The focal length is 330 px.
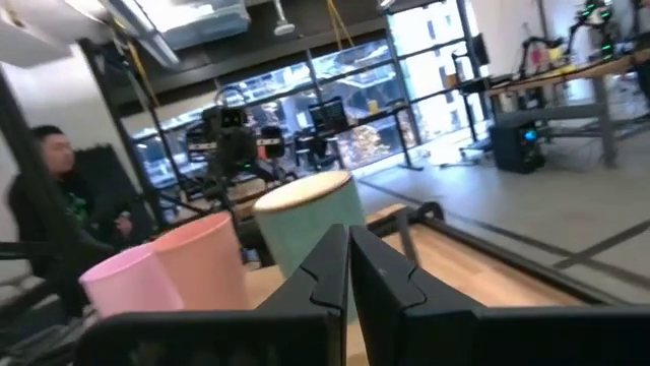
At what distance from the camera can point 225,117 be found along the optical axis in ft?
2.06

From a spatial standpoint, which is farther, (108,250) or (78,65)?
(78,65)

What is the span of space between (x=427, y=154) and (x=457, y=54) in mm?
1552

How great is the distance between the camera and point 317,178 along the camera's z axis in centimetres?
31.7

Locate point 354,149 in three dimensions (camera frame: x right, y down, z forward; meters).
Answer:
(0.480, -0.514, 5.221)

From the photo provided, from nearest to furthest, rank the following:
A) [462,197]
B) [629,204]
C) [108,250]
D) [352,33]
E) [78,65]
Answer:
[108,250] → [629,204] → [462,197] → [78,65] → [352,33]

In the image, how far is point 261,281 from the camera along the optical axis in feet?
1.37

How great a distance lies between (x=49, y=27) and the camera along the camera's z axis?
348.7 cm

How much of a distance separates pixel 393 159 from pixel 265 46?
256.3cm

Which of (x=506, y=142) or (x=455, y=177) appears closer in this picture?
(x=506, y=142)

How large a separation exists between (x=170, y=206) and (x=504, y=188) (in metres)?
3.00

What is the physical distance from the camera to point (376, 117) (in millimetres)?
5100

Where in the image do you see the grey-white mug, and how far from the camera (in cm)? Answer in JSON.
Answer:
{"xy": [309, 220], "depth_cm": 25.2}

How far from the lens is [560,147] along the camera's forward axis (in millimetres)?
3839

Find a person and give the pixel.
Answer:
(75, 204)

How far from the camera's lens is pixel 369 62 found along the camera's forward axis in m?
4.98

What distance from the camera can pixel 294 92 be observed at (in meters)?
4.91

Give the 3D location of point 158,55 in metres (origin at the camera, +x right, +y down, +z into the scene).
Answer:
(-2.110, -1.620, 4.187)

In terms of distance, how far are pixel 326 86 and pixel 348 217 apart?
4.92m
